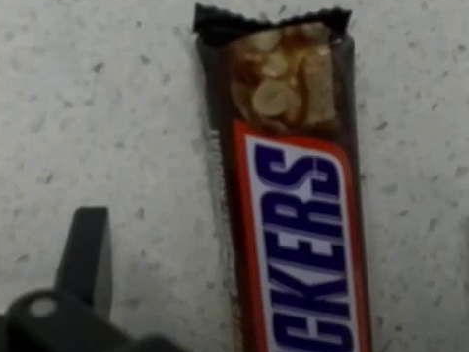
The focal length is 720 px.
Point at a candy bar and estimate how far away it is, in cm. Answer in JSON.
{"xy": [282, 140], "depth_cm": 15.1}
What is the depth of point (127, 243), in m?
0.175
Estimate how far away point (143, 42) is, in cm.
16.8
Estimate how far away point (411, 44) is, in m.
0.170
